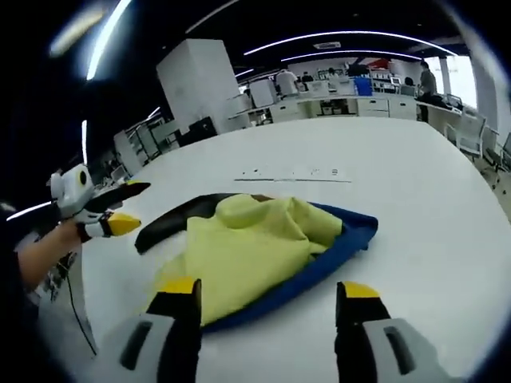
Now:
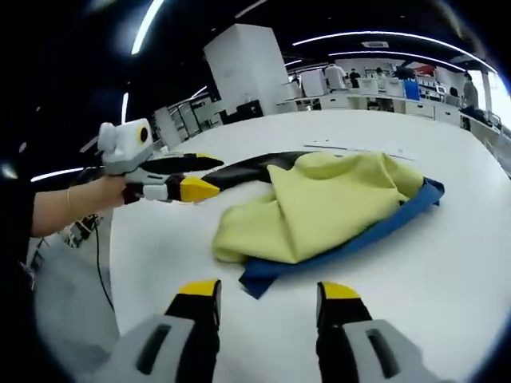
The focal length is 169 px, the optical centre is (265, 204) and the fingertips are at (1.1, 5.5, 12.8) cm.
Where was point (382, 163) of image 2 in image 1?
[289, 213]
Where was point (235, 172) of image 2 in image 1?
[167, 223]
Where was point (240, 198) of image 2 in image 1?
[171, 251]
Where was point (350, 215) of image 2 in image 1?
[255, 275]
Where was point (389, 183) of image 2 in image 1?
[298, 234]
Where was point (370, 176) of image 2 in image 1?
[280, 227]
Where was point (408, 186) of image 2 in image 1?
[322, 235]
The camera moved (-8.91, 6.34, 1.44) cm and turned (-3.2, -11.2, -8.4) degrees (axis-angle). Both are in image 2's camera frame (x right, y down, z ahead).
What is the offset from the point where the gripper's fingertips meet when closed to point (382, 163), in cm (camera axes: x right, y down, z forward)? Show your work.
Match in image 1: (289, 213)
Lens distortion: too large to triangulate
Estimated depth ≈ 18.5 cm
Right of the camera ≈ 16.1 cm
Down from the camera ≈ -5.5 cm
Offset = (right, down, depth) − fingertips = (16.1, -5.5, 18.5) − (1.1, 5.5, 12.8) = (15.0, -11.0, 5.7) cm
Between the fingers? no
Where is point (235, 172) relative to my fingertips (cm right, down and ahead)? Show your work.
Match in image 1: (167, 223)
Lens distortion: too large to triangulate
Estimated depth ≈ 35.3 cm
Right of the camera = (x − centre x) × depth ÷ focal length = (235 − 265) × 35.3 ÷ 169 = -6.3 cm
Down from the camera = (y − centre y) × depth ÷ focal length = (172 − 204) × 35.3 ÷ 169 = -6.7 cm
Offset = (right, down, depth) − fingertips = (-6.3, -6.7, 35.3) − (1.1, 5.5, 12.8) = (-7.4, -12.2, 22.5) cm
Between the fingers? no
